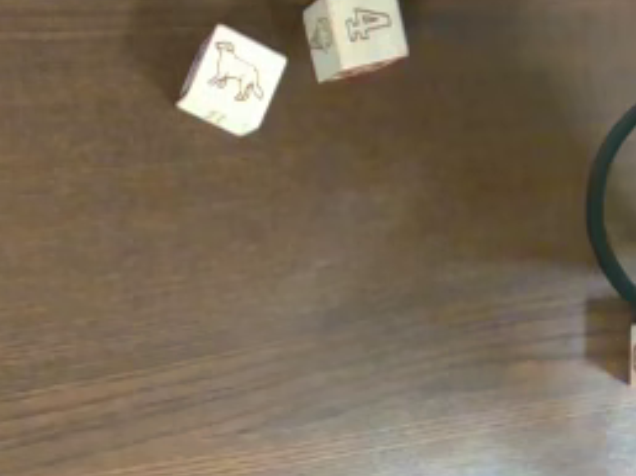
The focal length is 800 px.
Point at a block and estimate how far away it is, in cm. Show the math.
Pixel: (237, 70)
Edges: (214, 121), (251, 41)
Apparent size = sqrt((251 - 214)^2 + (121 - 41)^2) = 88 px
Real size ≈ 3.3 cm
Distance = focal length * real size / apparent size = 800 * 3.3 / 88 = 30.0 cm
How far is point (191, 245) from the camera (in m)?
0.335
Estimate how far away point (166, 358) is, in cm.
33.6
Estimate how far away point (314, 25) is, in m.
0.324
